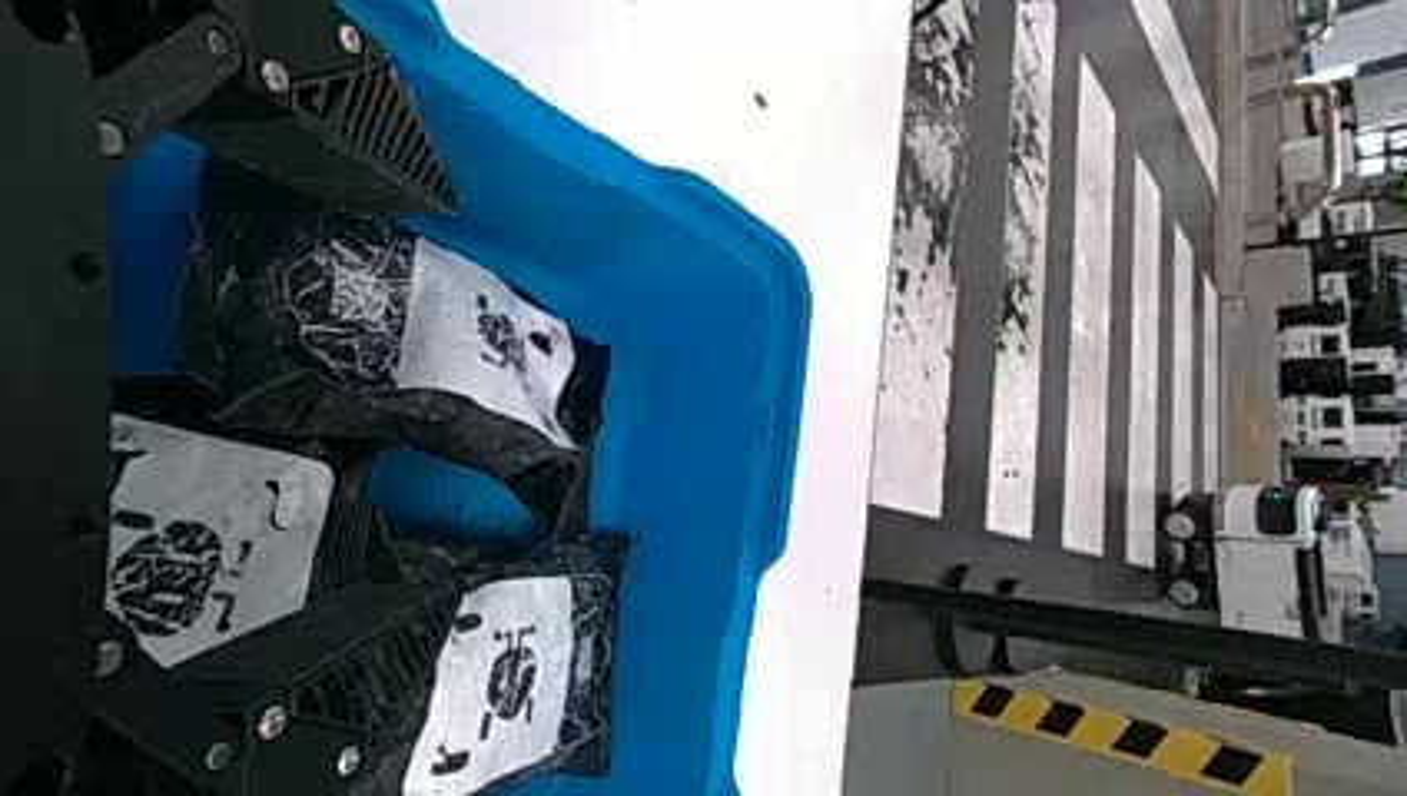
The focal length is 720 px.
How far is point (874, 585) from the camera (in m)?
1.552
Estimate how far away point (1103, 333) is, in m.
3.376
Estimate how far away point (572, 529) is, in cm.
25.0
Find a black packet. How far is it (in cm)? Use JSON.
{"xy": [360, 339], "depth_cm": 18.3}
